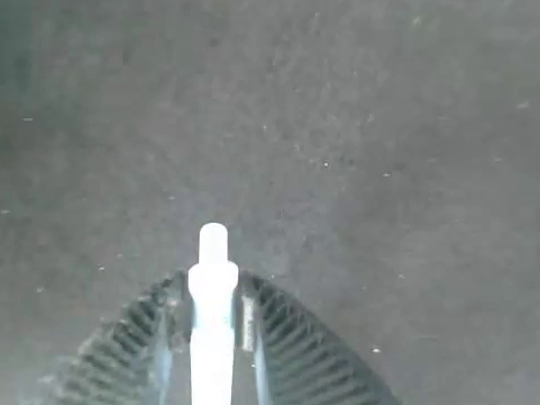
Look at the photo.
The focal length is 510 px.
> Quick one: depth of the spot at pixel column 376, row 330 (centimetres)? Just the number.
23.7
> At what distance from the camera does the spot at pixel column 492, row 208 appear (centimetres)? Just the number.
21.5
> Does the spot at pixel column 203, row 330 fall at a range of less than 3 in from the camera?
Nope
